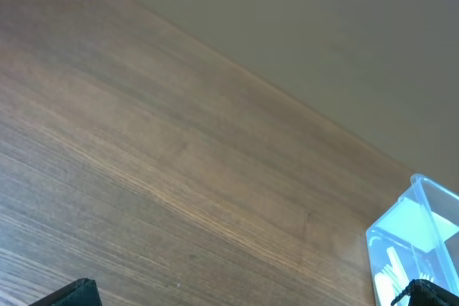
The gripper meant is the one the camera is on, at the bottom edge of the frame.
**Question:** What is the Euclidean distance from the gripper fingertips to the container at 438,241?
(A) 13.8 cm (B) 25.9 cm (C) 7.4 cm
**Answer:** B

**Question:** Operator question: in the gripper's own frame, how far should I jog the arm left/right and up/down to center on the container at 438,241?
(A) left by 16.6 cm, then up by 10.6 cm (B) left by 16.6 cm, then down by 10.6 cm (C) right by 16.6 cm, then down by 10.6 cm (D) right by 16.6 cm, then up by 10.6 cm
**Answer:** C

